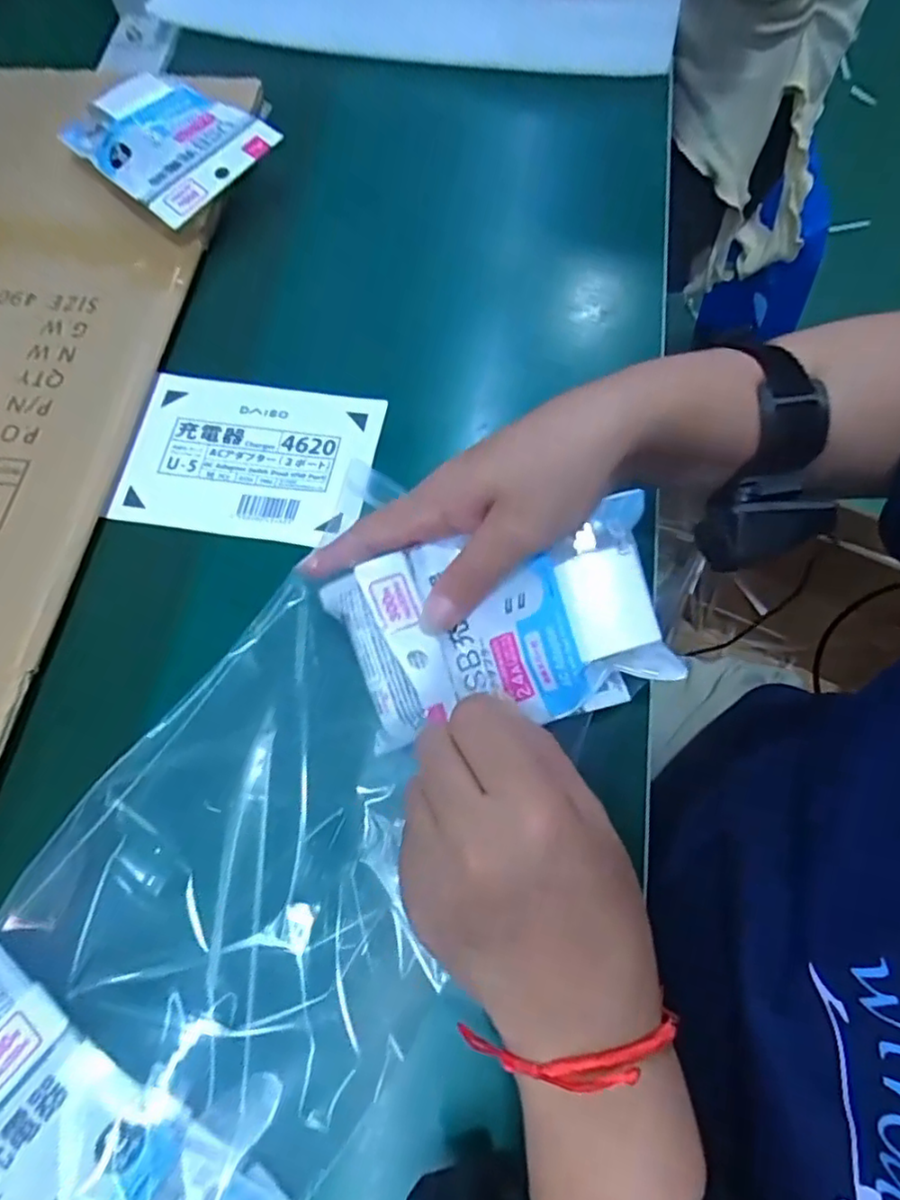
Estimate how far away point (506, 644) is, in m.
0.279
